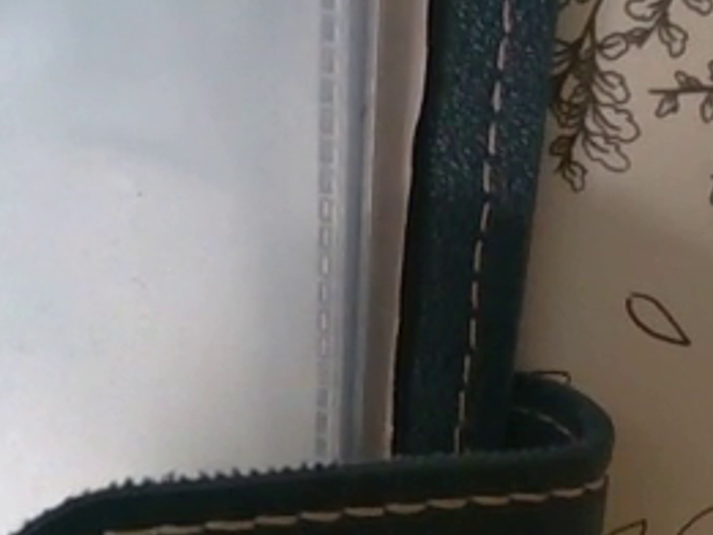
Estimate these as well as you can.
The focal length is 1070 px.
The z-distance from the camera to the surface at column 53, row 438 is 3.4in.
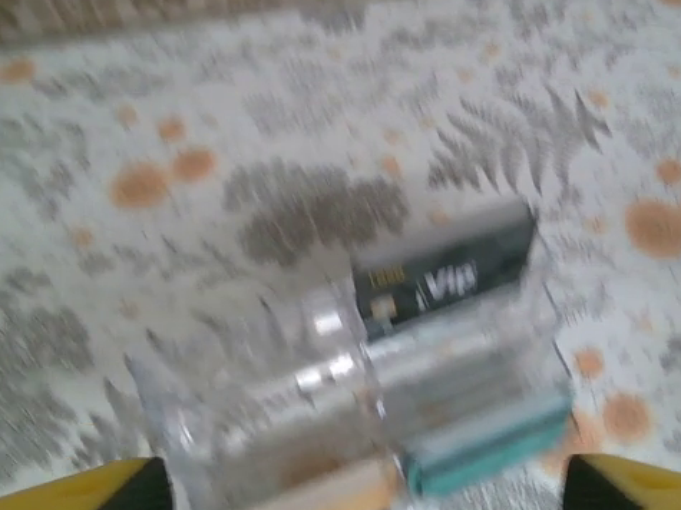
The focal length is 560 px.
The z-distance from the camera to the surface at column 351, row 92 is 17.6in.
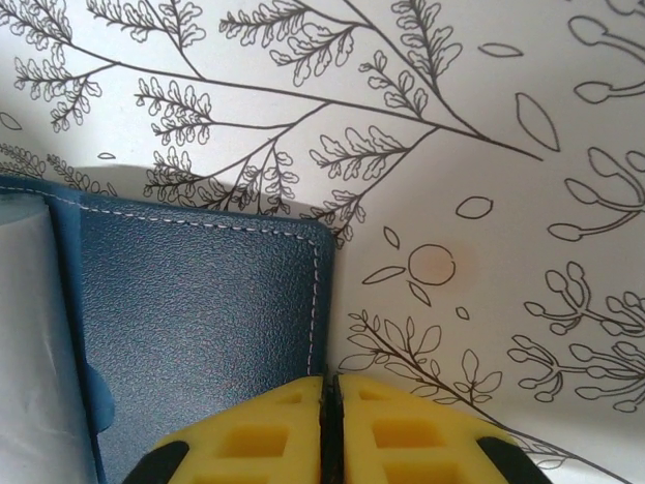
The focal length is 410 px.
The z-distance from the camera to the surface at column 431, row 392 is 3.5in.
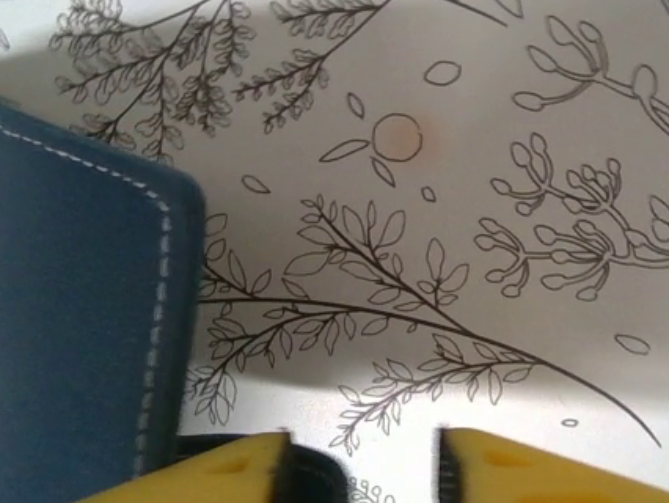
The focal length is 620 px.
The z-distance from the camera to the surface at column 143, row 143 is 4.6in.
